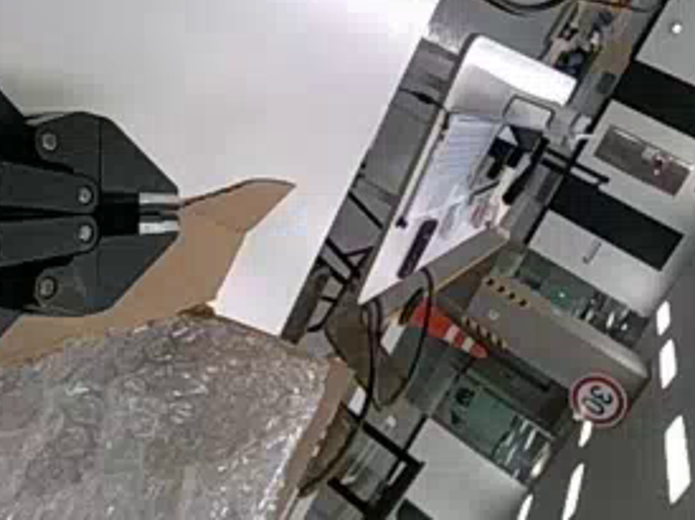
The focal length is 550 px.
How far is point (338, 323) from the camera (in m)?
2.08
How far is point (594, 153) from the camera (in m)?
10.24
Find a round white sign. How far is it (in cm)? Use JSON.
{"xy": [599, 399], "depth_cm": 464.3}
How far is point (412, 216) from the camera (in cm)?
114.3
